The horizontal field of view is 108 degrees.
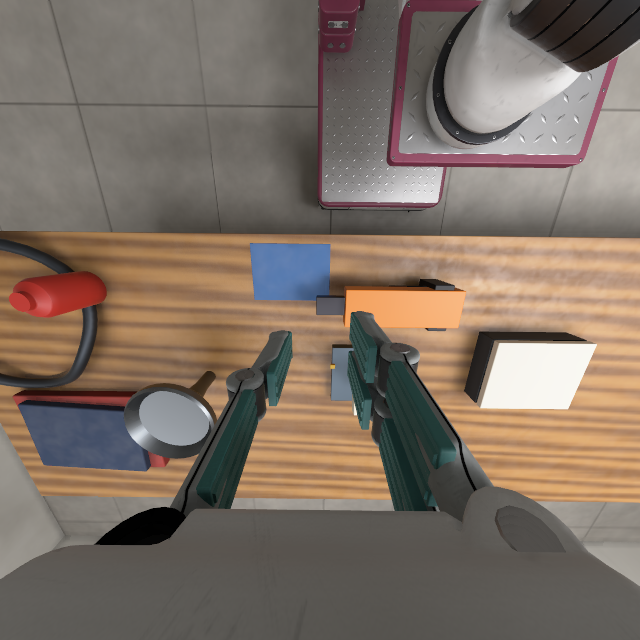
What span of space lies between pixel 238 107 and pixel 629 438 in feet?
6.315

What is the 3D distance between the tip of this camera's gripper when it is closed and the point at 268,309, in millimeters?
453

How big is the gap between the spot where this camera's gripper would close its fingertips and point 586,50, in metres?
0.382

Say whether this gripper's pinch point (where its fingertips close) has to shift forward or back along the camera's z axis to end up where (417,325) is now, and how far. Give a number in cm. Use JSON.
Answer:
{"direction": "forward", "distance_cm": 35.0}

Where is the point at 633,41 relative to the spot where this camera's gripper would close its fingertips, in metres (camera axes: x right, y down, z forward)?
(0.272, -0.263, 0.070)

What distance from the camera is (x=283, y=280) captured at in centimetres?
53.4

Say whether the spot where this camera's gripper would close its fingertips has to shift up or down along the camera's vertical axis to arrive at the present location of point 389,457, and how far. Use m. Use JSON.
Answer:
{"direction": "down", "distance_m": 0.028}

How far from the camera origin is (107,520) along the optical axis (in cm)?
205.2

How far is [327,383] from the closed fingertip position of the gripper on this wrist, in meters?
0.525

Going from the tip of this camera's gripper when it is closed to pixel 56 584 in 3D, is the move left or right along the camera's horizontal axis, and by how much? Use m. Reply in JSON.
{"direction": "left", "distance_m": 0.030}

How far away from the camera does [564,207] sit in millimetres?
1205

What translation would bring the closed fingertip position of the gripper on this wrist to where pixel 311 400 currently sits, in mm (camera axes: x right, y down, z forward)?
(-24, 207, 520)

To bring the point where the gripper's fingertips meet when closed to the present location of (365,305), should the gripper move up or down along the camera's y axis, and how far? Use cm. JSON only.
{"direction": "up", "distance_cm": 5.1}

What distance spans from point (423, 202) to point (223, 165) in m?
0.982

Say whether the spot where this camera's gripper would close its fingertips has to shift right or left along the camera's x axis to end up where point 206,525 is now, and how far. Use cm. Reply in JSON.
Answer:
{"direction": "left", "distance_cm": 1.8}

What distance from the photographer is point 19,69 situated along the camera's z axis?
1.029 meters

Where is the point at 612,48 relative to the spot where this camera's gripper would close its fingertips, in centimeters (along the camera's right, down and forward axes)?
(26.4, -26.7, 7.8)

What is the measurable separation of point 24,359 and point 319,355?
78.6 cm

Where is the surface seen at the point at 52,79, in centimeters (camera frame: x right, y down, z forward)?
(-121.6, -109.4, 104.0)

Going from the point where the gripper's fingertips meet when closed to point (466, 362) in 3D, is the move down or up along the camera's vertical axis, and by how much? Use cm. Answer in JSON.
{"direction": "down", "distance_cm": 9.1}
